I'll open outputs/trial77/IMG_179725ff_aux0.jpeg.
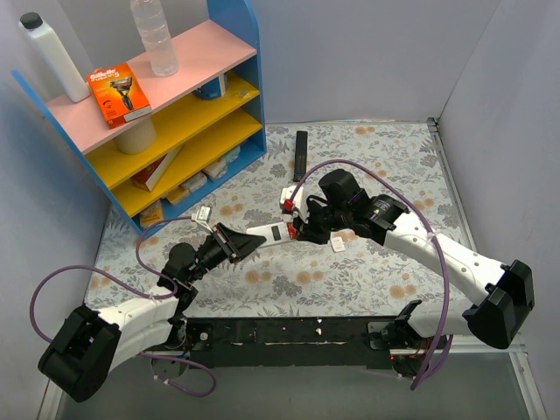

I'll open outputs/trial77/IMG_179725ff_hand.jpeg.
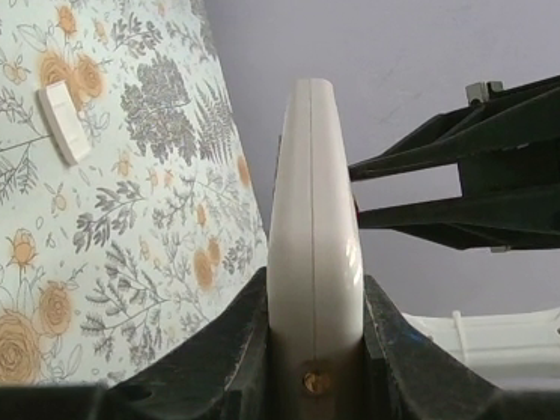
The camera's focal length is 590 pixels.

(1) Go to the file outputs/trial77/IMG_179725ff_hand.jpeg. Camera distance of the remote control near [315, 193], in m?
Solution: 0.114 m
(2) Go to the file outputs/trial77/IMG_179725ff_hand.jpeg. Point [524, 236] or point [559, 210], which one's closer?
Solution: Point [559, 210]
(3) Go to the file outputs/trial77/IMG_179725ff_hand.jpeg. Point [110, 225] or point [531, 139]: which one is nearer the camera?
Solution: Point [531, 139]
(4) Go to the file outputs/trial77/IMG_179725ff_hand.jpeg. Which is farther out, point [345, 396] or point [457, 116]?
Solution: Point [457, 116]
